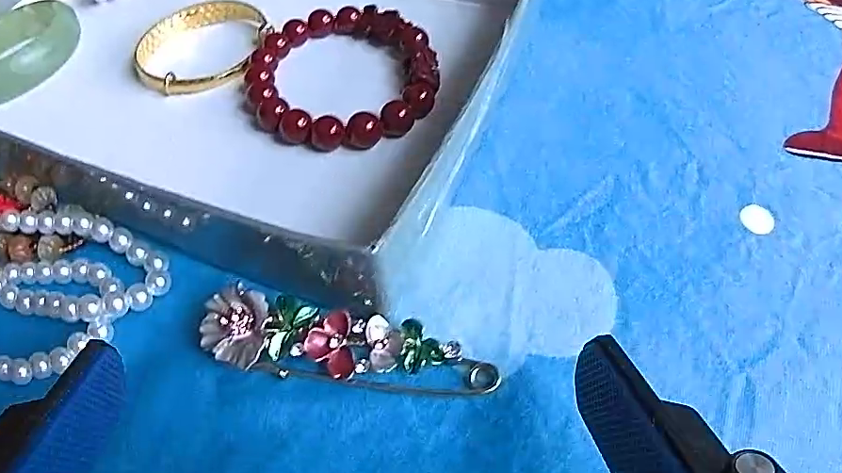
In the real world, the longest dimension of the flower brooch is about 3.0 inches.
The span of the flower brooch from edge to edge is 0.7 inches.
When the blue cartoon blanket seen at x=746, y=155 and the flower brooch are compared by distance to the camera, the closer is the flower brooch.
